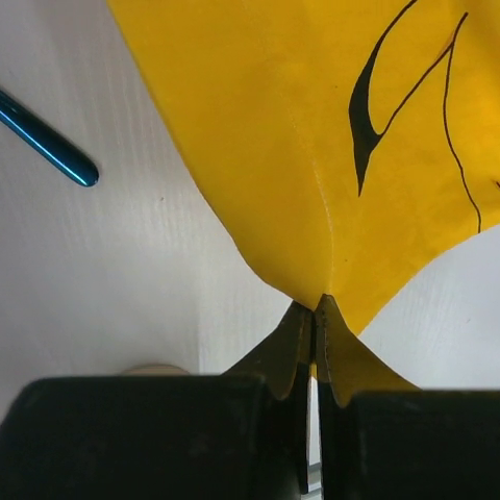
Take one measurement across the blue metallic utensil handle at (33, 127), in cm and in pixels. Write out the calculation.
Actual span ≈ 1.0 cm
Edge pixels: (23, 140), (40, 119)
Span in pixels = sqrt((40 - 23)^2 + (140 - 119)^2) = 27 px
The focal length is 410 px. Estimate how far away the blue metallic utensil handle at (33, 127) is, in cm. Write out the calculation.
Depth = focal length * actual span / span in pixels = 410 * 1.0 / 27 = 15.2 cm
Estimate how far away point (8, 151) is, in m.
0.154
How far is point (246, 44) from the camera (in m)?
0.161
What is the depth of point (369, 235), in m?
0.229
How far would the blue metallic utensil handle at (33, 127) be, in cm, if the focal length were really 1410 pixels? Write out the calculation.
Depth = focal length * actual span / span in pixels = 1410 * 1.0 / 27 = 52.2 cm
